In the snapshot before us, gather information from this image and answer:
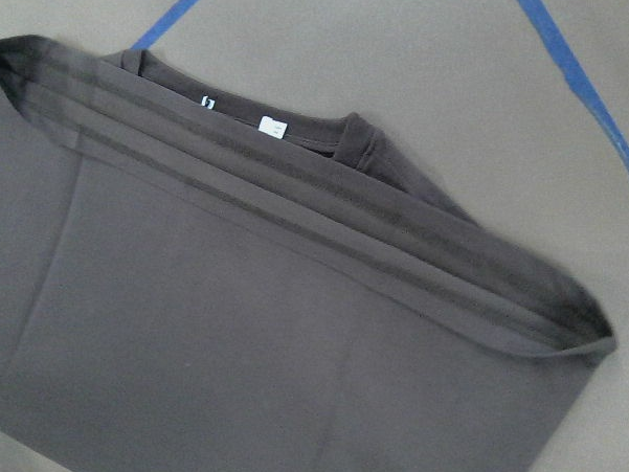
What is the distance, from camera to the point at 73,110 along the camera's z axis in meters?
0.371

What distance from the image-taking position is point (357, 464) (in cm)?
32.4

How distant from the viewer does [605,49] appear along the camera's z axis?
0.842 feet

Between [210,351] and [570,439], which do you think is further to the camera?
[210,351]

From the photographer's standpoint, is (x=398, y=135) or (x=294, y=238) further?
(x=294, y=238)

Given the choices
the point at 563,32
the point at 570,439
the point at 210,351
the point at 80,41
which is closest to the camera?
the point at 563,32

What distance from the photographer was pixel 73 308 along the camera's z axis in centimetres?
38.1

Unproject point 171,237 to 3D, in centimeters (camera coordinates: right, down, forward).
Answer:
(-10.5, 0.1, 35.7)

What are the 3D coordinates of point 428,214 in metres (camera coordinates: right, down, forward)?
(0.069, -0.013, 0.293)

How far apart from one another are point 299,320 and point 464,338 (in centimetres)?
10.8

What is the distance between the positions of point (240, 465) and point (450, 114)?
280mm

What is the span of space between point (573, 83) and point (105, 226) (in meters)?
0.329

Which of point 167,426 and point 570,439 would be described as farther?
point 167,426

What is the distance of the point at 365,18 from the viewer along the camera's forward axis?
11.79 inches

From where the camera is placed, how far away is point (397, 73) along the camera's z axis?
11.71 inches

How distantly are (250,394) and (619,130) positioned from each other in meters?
0.283

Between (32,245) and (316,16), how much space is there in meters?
0.281

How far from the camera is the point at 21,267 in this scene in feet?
1.281

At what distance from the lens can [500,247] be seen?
28.4 cm

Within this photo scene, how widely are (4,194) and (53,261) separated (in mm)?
70

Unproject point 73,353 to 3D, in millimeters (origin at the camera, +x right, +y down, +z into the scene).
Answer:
(-189, 92, 382)

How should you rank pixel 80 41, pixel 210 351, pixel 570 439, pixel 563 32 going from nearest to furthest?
pixel 563 32, pixel 570 439, pixel 210 351, pixel 80 41

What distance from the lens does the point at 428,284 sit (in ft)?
0.988
